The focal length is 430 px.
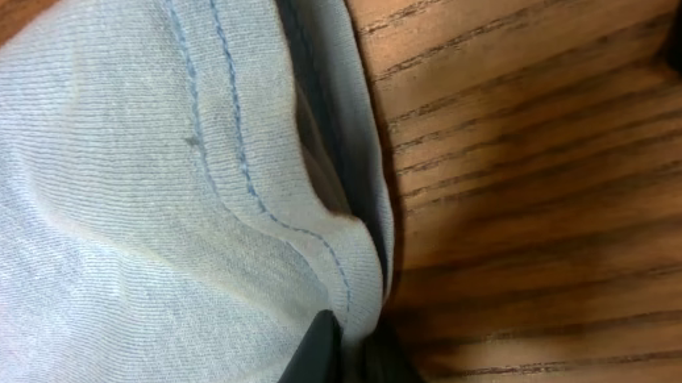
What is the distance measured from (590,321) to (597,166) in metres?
0.033

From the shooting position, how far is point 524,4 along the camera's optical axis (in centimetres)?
7.7

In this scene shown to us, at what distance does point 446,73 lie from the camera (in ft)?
0.272

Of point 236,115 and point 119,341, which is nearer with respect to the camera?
point 236,115

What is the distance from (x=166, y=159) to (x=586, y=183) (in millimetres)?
86

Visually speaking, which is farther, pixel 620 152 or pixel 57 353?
pixel 57 353

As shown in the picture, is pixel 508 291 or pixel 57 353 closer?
pixel 508 291

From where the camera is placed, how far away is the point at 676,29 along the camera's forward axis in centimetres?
7.3

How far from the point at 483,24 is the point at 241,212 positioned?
0.062 meters

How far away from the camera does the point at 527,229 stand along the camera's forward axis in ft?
0.283

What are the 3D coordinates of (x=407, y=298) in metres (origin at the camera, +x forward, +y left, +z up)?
(0.095, -0.015, -0.024)

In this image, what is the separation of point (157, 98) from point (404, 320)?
7.2 cm

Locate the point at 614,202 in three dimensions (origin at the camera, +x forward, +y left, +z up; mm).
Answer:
(81, -53, -2)

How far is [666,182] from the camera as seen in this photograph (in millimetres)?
78

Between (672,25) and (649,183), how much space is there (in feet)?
0.094

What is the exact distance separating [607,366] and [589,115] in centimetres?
5.3

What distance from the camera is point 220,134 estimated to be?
8.7 centimetres

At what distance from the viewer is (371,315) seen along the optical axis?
0.089 meters

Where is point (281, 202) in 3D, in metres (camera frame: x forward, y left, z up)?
(0.088, 0.012, -0.002)

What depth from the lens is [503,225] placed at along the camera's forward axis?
8.7 cm

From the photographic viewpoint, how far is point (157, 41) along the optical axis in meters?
0.083
